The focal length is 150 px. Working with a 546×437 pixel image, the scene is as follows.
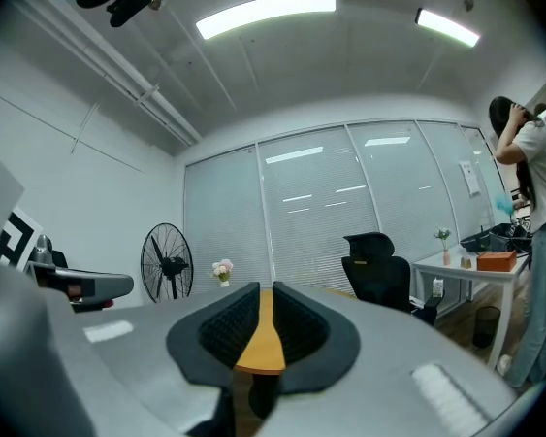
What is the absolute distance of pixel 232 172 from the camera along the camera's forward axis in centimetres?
172.5

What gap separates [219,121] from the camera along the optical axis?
1.89 meters

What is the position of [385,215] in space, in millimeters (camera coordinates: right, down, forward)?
(1149, -22, 1312)

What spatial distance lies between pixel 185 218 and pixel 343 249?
1.91 meters

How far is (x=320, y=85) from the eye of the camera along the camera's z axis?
1.67m

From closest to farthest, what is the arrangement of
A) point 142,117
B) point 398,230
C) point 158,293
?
point 158,293 → point 398,230 → point 142,117

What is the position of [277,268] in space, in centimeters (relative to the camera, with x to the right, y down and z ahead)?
(5.2, 50.6, 145.4)

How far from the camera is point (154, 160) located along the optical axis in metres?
1.61

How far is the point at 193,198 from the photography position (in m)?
1.79

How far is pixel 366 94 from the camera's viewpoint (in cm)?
152.8

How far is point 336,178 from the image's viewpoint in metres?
1.47

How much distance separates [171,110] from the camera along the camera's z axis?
4.210 feet

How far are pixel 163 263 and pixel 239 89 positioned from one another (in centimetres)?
276.4

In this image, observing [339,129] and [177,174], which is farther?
[177,174]

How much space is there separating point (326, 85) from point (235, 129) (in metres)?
1.53

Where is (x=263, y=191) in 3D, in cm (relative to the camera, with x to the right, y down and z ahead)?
(-10.6, -29.5, 160.4)

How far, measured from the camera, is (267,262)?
1487 mm

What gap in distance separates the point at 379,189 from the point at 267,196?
1.21m

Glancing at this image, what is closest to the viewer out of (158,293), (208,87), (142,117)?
(158,293)

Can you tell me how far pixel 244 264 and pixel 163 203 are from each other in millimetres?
1370

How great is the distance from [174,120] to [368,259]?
100.21 inches

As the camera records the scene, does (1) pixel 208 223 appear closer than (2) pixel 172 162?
Yes

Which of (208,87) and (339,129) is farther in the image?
(208,87)
